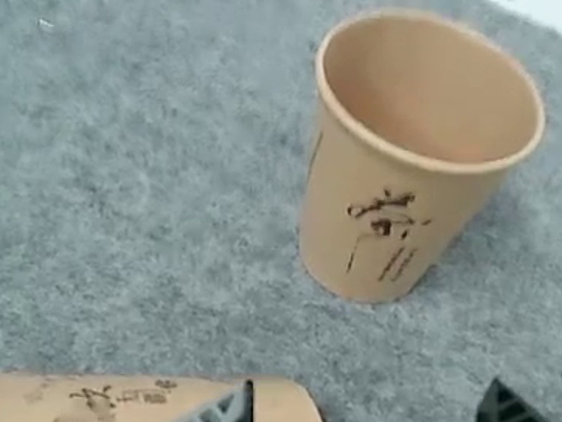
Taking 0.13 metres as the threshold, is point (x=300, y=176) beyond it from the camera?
yes
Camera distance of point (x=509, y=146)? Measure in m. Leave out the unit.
0.233
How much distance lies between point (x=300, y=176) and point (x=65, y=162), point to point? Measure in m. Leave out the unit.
0.099
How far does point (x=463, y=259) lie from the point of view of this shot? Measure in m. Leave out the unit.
0.295
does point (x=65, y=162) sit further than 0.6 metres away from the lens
no
